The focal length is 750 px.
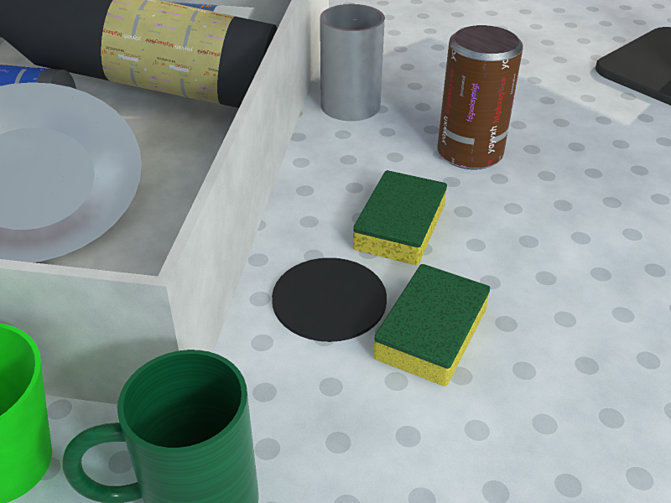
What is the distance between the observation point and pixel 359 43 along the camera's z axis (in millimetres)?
744

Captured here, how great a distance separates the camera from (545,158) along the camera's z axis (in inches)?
29.50

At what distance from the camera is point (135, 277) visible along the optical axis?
0.440m

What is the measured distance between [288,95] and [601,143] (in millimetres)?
323

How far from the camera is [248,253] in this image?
25.08 inches

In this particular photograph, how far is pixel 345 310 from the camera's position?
0.583 m

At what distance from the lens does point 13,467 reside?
1.448 ft

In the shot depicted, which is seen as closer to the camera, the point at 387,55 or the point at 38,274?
the point at 38,274

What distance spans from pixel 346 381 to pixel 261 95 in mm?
248

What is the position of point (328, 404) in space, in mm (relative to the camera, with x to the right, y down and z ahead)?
(-5, 106, 520)

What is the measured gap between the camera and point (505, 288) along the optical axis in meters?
0.608

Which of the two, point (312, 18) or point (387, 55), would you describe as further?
point (387, 55)

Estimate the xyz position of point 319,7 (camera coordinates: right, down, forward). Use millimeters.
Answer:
(-19, -281, 867)

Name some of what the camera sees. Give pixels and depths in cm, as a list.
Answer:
- coaster [329, 299]: 59.2 cm
- sponge [431, 324]: 54.3 cm
- mug [351, 61]: 75.6 cm

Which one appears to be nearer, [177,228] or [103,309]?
[103,309]

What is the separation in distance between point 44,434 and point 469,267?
1.143 feet

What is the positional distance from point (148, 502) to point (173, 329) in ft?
0.330

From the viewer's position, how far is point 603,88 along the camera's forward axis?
2.814 ft
